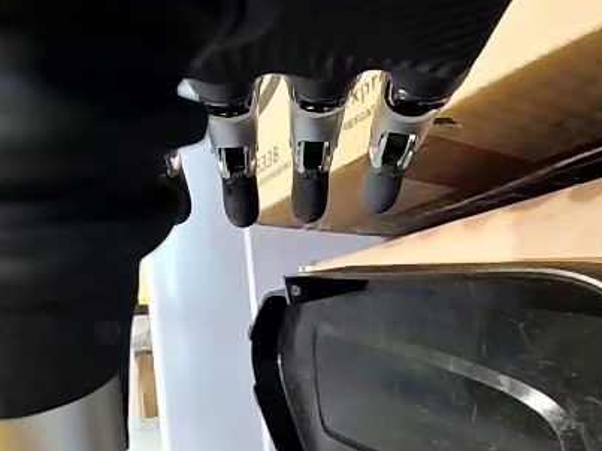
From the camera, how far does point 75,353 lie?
58mm

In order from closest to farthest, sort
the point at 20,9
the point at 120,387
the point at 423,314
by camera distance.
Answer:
the point at 20,9
the point at 120,387
the point at 423,314

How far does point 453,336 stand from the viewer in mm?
184

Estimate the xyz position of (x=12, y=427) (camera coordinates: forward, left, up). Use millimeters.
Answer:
(57, 37, -26)

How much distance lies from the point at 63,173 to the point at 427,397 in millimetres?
186

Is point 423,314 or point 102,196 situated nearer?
point 102,196

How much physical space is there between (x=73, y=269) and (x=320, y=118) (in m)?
0.096

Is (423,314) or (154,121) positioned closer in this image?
(154,121)

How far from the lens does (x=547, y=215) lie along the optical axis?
173 millimetres

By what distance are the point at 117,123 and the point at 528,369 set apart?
154 mm

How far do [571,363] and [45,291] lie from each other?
0.148 m

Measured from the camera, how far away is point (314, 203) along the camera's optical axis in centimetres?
17.5

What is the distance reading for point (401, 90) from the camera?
4.48 inches

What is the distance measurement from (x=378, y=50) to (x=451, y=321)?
5.08 inches

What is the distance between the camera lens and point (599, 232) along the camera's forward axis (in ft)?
0.506

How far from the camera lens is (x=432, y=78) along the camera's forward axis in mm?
97

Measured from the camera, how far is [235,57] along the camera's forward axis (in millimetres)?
83

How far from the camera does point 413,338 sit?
7.96 inches

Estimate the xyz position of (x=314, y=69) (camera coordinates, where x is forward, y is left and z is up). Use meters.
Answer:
(0.087, -0.002, 0.027)

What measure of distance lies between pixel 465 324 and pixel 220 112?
11.8 centimetres

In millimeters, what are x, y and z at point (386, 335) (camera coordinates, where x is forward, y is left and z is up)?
(216, -40, -51)

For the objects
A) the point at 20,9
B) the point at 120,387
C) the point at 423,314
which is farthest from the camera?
the point at 423,314
